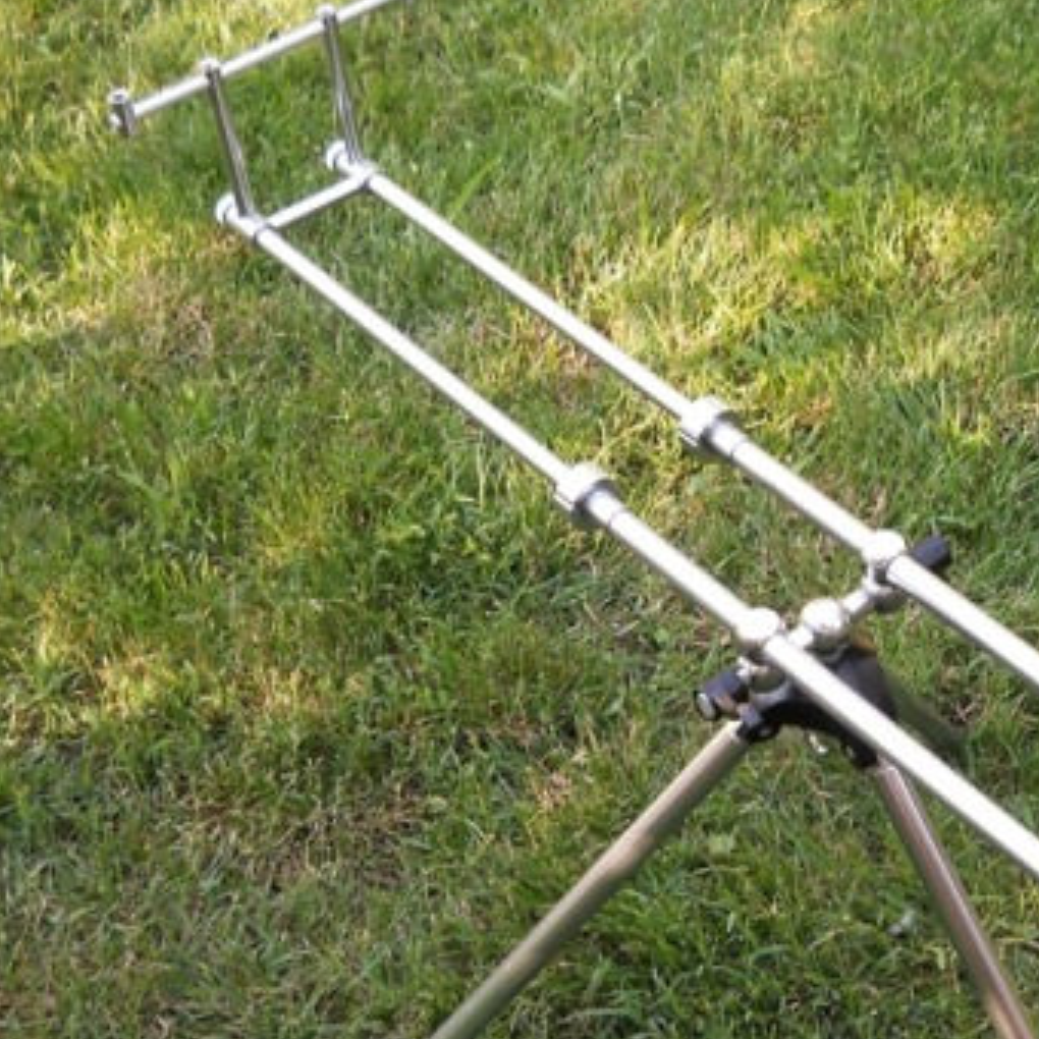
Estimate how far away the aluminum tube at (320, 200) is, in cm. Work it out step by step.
Endpoints: (271, 226), (360, 179)
True span ~ 8.6 cm
Span in pixels = sqrt((360 - 271)**2 + (226 - 179)**2) = 101 px
Focal length ~ 2540 px
Distance from the camera = focal length * true span / span in pixels = 2540 * 8.6 / 101 = 216.3 cm
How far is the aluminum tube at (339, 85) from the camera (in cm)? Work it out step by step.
Endpoints: (325, 5), (356, 163)
True span ~ 13.6 cm
Span in pixels = sqrt((356 - 325)**2 + (163 - 5)**2) = 161 px
Distance from the camera = focal length * true span / span in pixels = 2540 * 13.6 / 161 = 214.6 cm
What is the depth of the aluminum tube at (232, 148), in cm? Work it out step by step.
Endpoints: (208, 59), (248, 218)
True span ~ 13.6 cm
Span in pixels = sqrt((248 - 208)**2 + (218 - 59)**2) = 164 px
Distance from the camera = focal length * true span / span in pixels = 2540 * 13.6 / 164 = 210.6 cm
